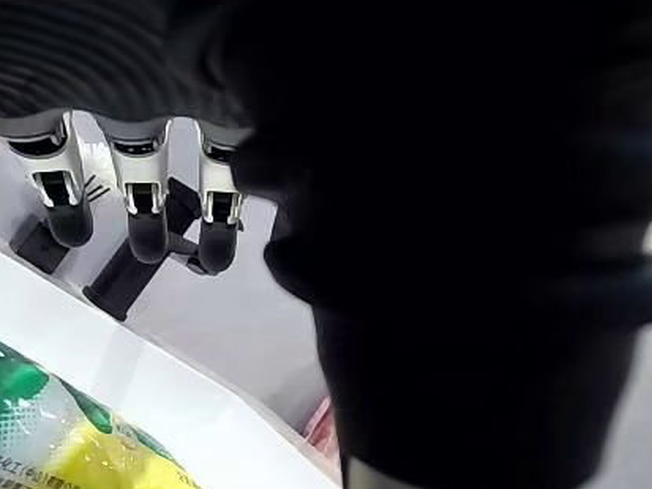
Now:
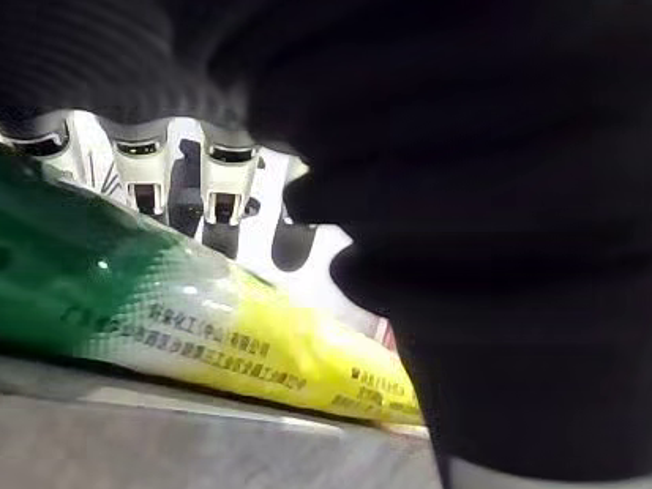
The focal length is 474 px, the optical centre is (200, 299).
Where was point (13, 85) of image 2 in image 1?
on the gripper
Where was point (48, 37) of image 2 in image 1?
on the gripper
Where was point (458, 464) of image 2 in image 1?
on the gripper
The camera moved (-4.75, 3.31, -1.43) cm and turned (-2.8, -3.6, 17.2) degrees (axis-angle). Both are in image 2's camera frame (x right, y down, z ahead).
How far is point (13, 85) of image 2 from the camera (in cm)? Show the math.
In image 1: it moves with the camera, so can't triangulate
Estimated depth ≈ 7.5 cm
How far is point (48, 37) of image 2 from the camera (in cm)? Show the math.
In image 1: it moves with the camera, so can't triangulate
Estimated depth ≈ 6.4 cm
